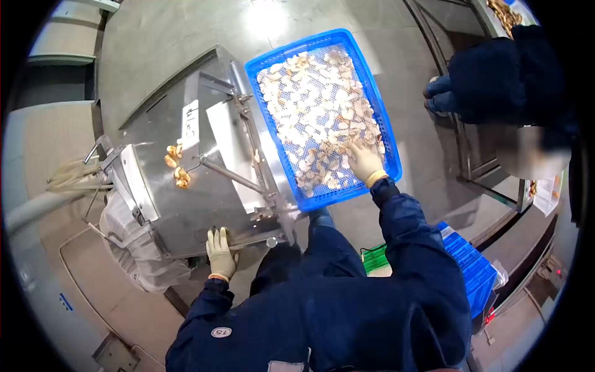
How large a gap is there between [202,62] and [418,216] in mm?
680

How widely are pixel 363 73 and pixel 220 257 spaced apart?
2.550ft

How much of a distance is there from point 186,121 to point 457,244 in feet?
4.927

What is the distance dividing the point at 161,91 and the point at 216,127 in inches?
10.25

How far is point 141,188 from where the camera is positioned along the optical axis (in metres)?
0.555

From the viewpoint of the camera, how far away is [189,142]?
0.775 feet

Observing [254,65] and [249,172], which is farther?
[254,65]

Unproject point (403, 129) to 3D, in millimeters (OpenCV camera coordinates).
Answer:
(766, -345, 1126)

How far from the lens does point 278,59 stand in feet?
1.995

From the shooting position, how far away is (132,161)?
532 millimetres

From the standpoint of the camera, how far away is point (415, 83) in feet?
3.390

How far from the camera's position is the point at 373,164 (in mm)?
491

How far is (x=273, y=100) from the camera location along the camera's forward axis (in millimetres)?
666

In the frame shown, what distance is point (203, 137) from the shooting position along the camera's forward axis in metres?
0.488

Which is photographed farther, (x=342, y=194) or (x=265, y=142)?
(x=342, y=194)

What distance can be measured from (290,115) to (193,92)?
45.6cm

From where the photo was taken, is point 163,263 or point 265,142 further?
point 163,263

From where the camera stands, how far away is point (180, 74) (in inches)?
17.57

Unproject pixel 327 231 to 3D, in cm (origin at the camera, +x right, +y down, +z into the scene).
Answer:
(14.1, 21.0, 73.9)

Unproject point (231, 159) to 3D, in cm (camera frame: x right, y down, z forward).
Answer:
(-16.1, -5.3, 48.7)

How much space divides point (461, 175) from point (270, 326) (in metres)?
1.670

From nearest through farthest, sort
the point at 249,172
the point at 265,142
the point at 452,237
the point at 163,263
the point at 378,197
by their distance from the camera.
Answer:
the point at 378,197 → the point at 249,172 → the point at 265,142 → the point at 163,263 → the point at 452,237

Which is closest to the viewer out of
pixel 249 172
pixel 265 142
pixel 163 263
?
pixel 249 172
